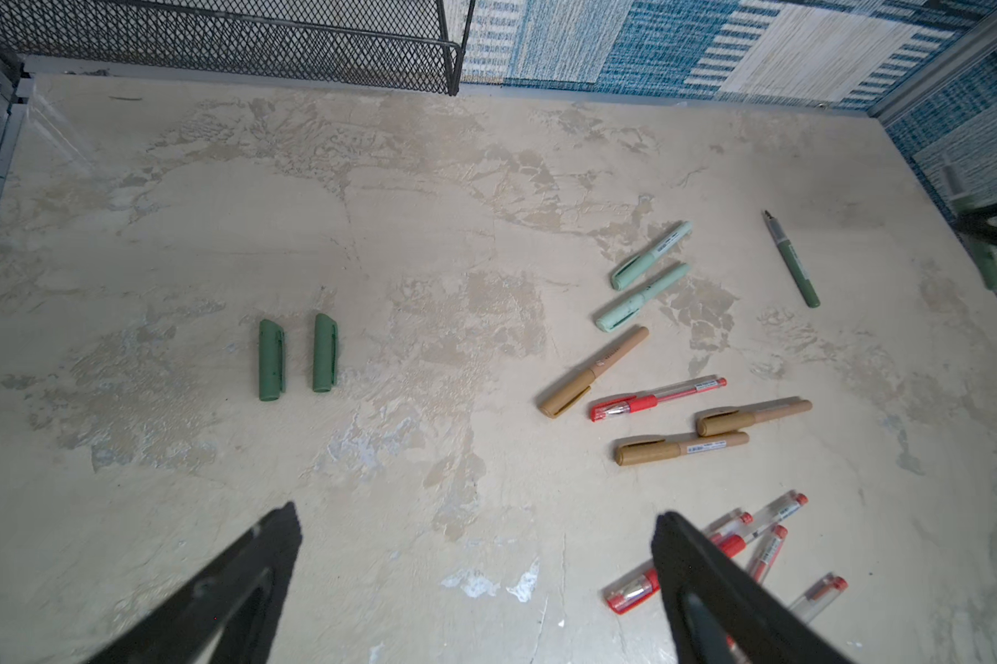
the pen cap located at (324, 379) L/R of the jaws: left
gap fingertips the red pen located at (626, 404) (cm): 26.9
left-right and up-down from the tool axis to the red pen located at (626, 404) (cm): right by 13.7, down by 12.0
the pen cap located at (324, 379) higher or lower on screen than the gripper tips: higher
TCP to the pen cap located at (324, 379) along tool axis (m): 0.172
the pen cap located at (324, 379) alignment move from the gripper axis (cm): left by 11.0, down by 7.4
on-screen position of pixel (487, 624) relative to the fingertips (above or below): below
